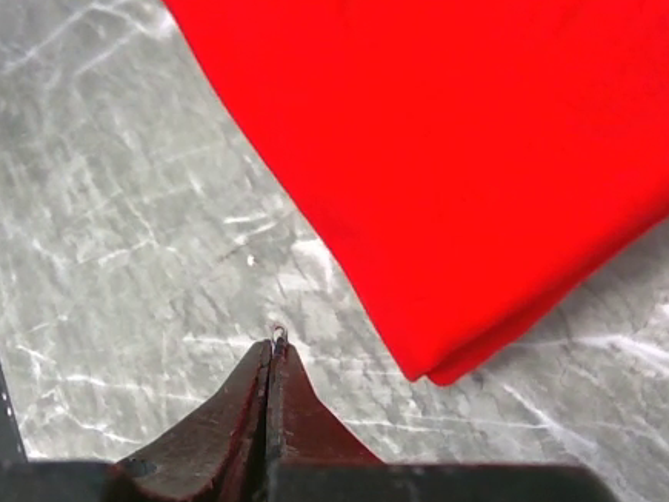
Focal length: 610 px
What's the camera depth reading for pixel (x=492, y=122) (centimeters)? Answer: About 16.9 centimeters
What is the Euclidean distance between pixel (x=589, y=391) and pixel (x=492, y=122) (centimeters)? Answer: About 8.3 centimeters
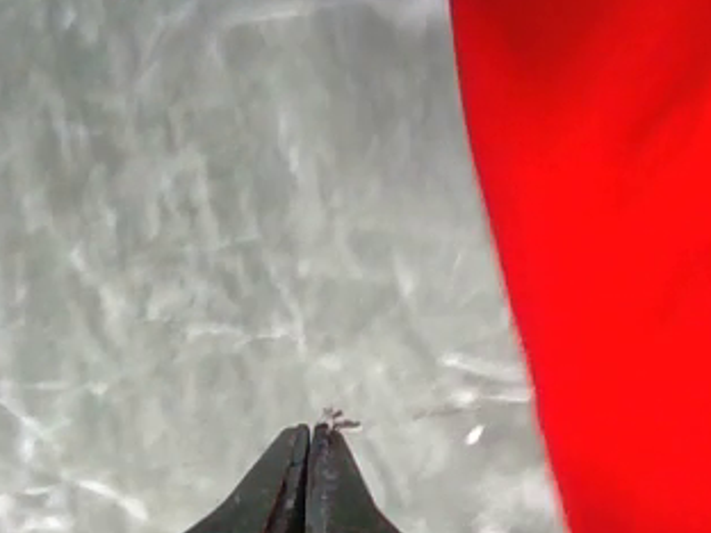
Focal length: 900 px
What's the camera depth reading for pixel (x=295, y=413) (centimeters)? Answer: About 27.4 centimeters
What is the Euclidean distance between pixel (x=700, y=299) and pixel (x=507, y=372) (centimeters)? Answer: About 6.1 centimeters
